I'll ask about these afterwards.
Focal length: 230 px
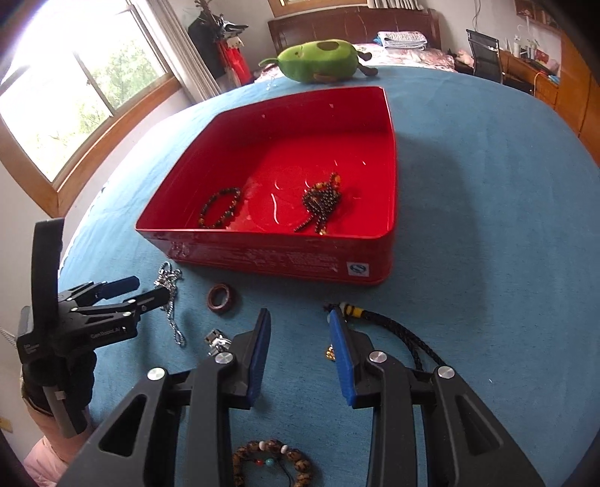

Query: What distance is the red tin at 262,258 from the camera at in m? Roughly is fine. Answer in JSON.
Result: {"estimate_m": 0.17}
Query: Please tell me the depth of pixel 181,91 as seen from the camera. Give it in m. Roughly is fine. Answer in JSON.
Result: {"estimate_m": 1.39}
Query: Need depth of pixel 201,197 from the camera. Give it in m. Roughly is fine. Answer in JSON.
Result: {"estimate_m": 0.29}
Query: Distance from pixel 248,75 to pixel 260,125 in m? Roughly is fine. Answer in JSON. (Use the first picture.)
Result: {"estimate_m": 2.16}
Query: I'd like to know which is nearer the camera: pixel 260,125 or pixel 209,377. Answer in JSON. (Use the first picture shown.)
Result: {"estimate": "pixel 209,377"}
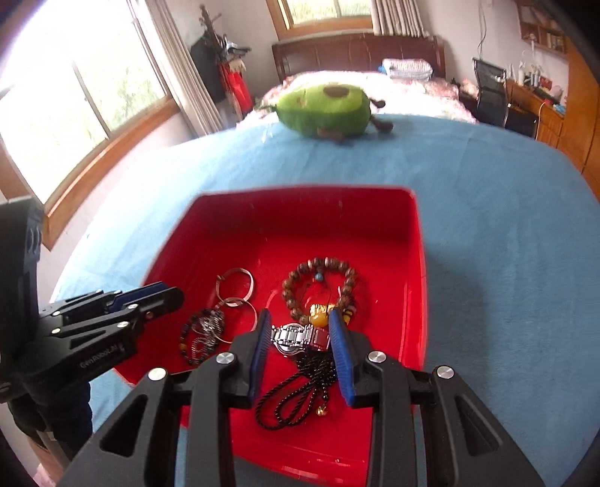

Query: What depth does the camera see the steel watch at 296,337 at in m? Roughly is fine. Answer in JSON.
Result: {"estimate_m": 0.18}
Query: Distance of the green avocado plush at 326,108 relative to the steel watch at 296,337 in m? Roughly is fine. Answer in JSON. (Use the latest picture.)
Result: {"estimate_m": 0.36}
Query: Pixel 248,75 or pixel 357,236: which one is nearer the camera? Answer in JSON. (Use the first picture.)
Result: {"estimate": "pixel 357,236"}
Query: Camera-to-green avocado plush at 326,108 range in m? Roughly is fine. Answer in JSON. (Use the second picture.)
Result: {"estimate_m": 0.34}
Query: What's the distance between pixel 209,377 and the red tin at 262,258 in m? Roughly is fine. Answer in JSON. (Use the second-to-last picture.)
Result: {"estimate_m": 0.11}
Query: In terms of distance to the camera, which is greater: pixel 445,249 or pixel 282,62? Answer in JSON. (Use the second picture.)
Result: {"estimate": "pixel 282,62"}
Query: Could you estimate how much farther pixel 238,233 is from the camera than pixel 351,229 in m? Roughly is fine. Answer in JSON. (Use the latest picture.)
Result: {"estimate_m": 0.05}
